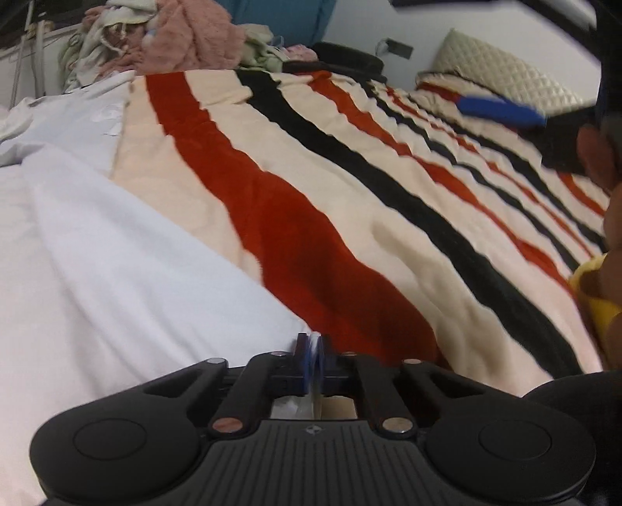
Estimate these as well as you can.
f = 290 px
I'm wondering how far the surface at (281, 380) is from the plush striped blanket at (389, 218). Answer: 9.7 inches.
If you measured straight from the surface at (466, 61) to the surface at (483, 144) with a ruler, what would you get? Answer: 23.5 inches.
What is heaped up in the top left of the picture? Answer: A pile of clothes or fabric
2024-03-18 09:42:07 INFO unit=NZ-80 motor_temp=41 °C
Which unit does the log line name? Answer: The log line names unit NZ-80.
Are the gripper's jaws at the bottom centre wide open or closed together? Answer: Closed together
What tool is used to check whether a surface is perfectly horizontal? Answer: A spirit level
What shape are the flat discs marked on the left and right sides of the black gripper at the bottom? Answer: They are round.
Report the point-to-point distance between the surface at (121, 141) and the surface at (259, 52). Answer: 47.9 inches.
Need to know the nearer one: the plush striped blanket at (389, 218) or the surface at (259, 52). Answer: The plush striped blanket at (389, 218).
